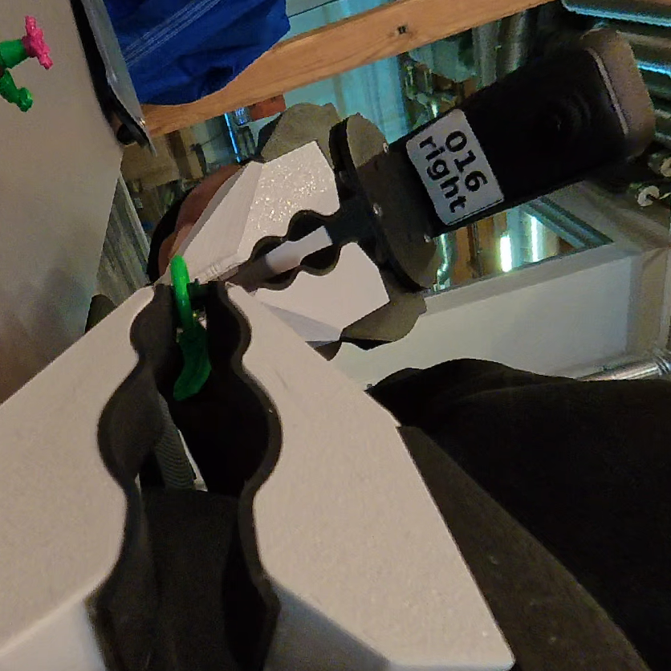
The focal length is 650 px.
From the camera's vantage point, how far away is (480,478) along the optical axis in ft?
1.067

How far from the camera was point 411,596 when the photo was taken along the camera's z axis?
7.3 cm

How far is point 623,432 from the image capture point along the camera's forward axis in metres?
0.346

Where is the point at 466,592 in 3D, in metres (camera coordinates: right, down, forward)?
(0.013, 0.029, 0.075)

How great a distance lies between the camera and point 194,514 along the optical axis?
0.271 metres

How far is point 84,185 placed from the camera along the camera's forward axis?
1.131 feet

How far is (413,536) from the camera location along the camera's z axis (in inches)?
3.19

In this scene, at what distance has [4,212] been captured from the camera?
0.214 m

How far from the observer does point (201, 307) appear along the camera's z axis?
13.8 centimetres

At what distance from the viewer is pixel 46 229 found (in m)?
0.254
